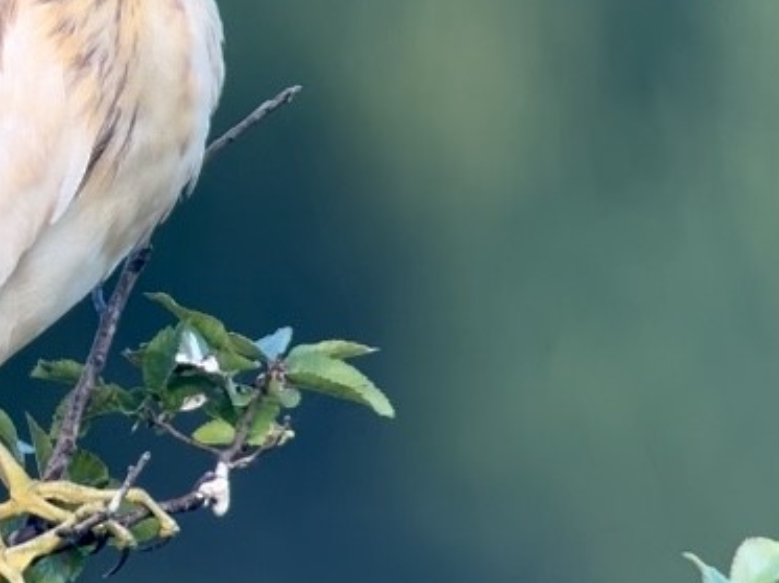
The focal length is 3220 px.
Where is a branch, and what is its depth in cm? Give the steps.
Location: (124, 297)
Edges: (40, 477), (295, 84)
Span in the image = sqrt((295 - 40)**2 + (477 - 84)**2) = 468 px
Real span ~ 17.3 cm
Depth = focal length * real span / span in the image = 3220 * 17.3 / 468 = 119.0 cm
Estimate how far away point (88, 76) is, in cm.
143.4
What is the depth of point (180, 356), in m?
1.205
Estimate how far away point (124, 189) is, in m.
1.439
